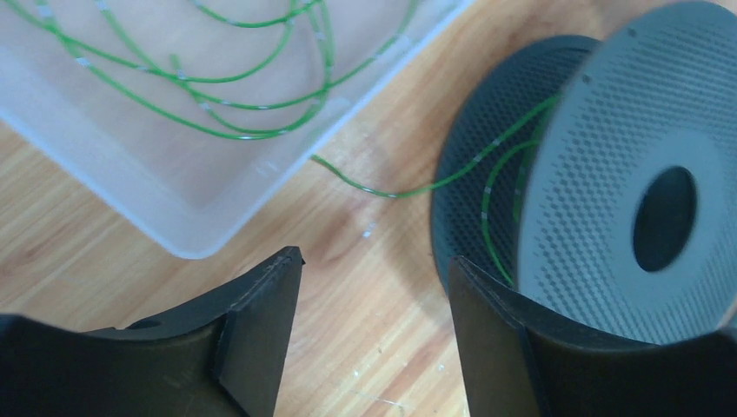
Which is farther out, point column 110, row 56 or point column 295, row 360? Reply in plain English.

Point column 295, row 360 is deeper.

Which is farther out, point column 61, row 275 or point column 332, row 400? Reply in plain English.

Point column 332, row 400 is deeper.

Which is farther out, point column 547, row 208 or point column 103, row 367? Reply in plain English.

Point column 547, row 208 is deeper.

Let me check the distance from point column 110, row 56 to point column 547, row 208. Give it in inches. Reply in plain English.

About 6.7 in apart.

